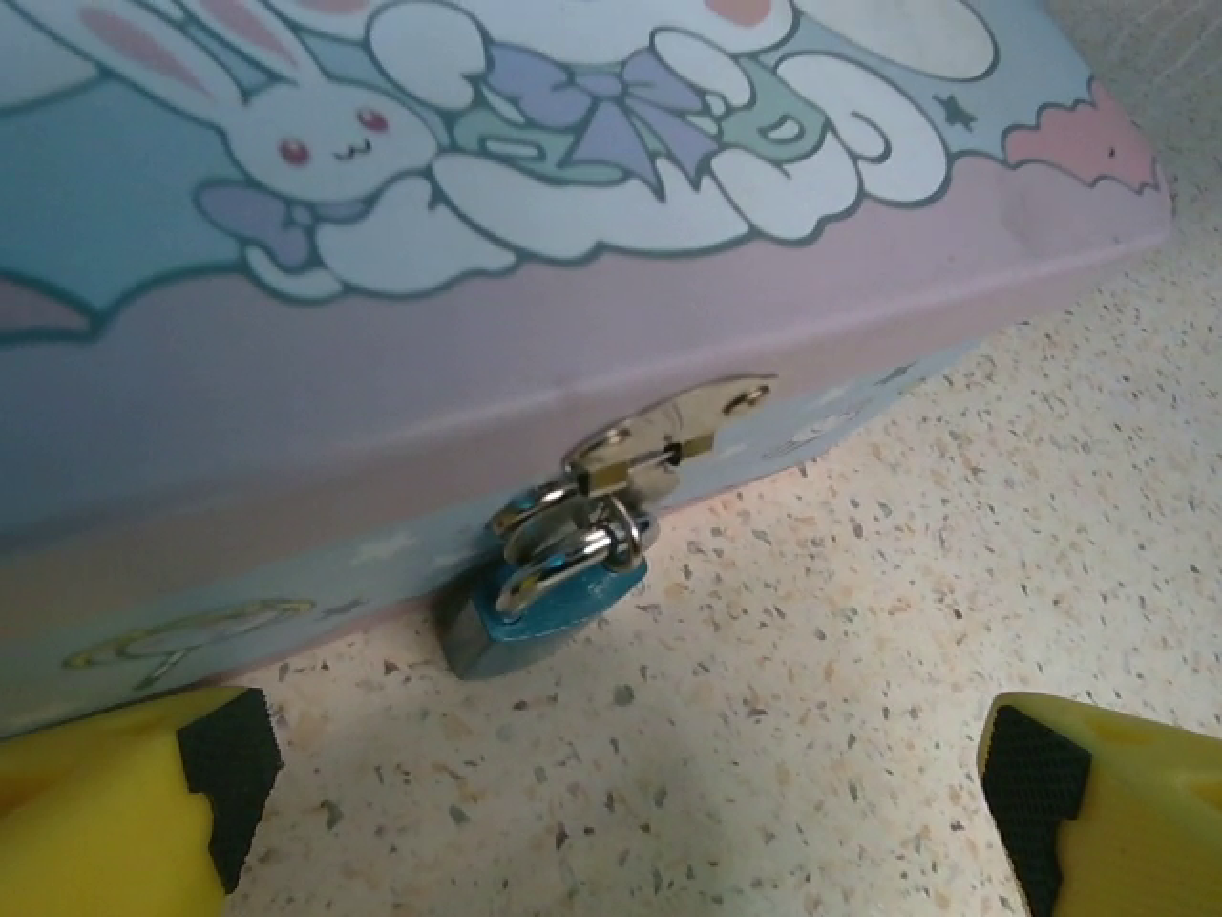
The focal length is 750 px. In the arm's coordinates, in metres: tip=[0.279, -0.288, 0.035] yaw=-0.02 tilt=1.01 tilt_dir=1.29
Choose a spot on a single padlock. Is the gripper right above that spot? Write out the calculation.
Single padlock: pixel (545, 602)
Spot straight below the gripper: (560, 751)
Gap right in the image ≈ -0.011 m
Gap up in the image ≈ 0.015 m
Image right, in the arm's axes = (cos(yaw), sin(yaw)) = (cos(-0.02), sin(-0.02)) = (1.000, -0.020)
Image up, in the arm's axes = (-sin(yaw), cos(yaw)) = (0.020, 1.000)
Move = gap right · image right + gap up · image up = -0.011 · (1.000, -0.020) + 0.015 · (0.020, 1.000) = (-0.011, 0.015) m
New position = tip + move = (0.279, -0.288) + (-0.011, 0.015) = (0.268, -0.273) m
Distance to move = √((-0.011)² + 0.015²) = 0.019 m
Lined up (within 0.02 m)? 0.019 < 0.02, so yes
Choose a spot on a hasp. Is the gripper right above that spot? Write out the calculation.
Hasp: pixel (659, 444)
Spot straight below the gripper: (560, 751)
Gap right in the image ≈ -0.010 m (measured parallel to the ground, though from here the point appears right of the landing spot)
Gap up in the image ≈ 0.022 m
Image right, in the arm's axes = (cos(yaw), sin(yaw)) = (cos(-0.02), sin(-0.02)) = (1.000, -0.020)
Image up, in the arm's axes = (-sin(yaw), cos(yaw)) = (0.020, 1.000)
Move = gap right · image right + gap up · image up = -0.010 · (1.000, -0.020) + 0.022 · (0.020, 1.000) = (-0.010, 0.022) m
New position = tip + move = (0.279, -0.288) + (-0.010, 0.022) = (0.269, -0.266) m
Distance to move = √((-0.010)² + 0.022²) = 0.024 m
Lined up (within 0.02 m)? 0.024 ≥ 0.02, so no
